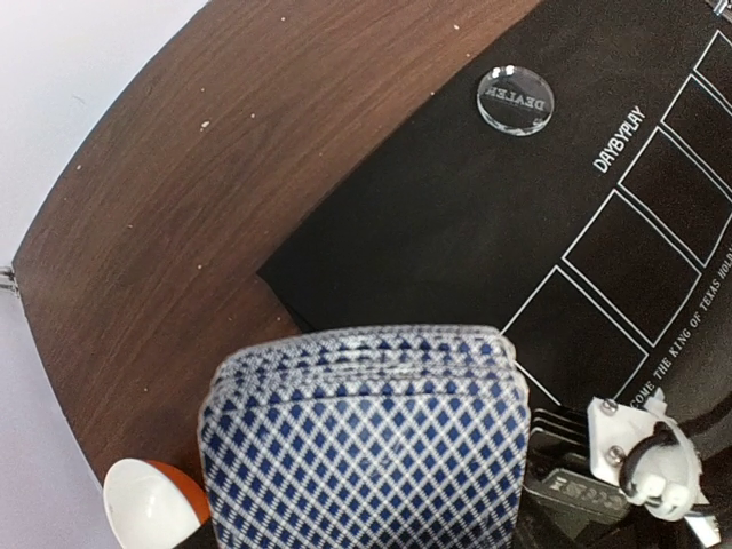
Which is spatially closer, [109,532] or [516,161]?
[516,161]

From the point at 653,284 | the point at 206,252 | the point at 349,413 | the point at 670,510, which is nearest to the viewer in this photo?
the point at 349,413

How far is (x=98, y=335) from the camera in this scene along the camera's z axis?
0.329 meters

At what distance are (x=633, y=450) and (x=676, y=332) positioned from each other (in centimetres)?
17.8

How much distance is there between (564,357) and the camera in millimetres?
237

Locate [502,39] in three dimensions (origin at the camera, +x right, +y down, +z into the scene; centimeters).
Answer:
(10.8, -21.2, 27.3)

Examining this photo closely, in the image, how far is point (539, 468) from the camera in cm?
10.7

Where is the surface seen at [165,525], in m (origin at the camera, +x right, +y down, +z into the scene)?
(-0.187, 0.211, 0.259)

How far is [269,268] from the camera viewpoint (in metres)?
0.272

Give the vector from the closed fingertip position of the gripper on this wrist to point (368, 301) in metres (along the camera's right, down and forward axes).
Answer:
(-0.007, -0.042, 0.171)

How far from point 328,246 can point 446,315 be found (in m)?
0.095

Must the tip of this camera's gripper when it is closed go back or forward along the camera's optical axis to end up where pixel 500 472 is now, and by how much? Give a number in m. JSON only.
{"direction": "back", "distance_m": 0.031}

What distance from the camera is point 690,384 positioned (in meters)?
0.211

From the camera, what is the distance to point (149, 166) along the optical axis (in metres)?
0.338

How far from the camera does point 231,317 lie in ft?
0.968

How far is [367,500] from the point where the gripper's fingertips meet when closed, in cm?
3.6

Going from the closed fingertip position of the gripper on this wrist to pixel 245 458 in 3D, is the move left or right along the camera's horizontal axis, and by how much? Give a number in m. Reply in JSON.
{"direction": "left", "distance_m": 0.023}

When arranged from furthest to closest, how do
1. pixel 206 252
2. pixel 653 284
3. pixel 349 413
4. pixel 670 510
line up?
1. pixel 206 252
2. pixel 653 284
3. pixel 670 510
4. pixel 349 413

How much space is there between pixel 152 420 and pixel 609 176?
0.439m

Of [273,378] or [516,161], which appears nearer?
[273,378]

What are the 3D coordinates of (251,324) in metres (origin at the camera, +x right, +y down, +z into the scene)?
(-0.099, 0.030, 0.291)

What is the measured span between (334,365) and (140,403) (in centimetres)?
34.0

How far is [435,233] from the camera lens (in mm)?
264

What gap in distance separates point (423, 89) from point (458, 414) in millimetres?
287

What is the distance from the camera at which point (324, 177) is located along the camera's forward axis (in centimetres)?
29.2

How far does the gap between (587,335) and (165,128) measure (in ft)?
1.409
